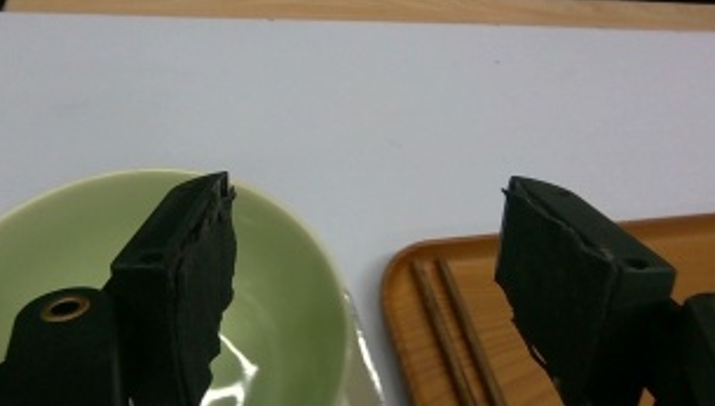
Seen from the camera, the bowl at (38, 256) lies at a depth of 16.2 cm.
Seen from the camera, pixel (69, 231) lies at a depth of 16.8 cm.
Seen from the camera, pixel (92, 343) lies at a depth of 6.1 cm.
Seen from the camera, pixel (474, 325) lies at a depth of 23.6 cm.
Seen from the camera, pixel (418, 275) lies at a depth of 24.5 cm.
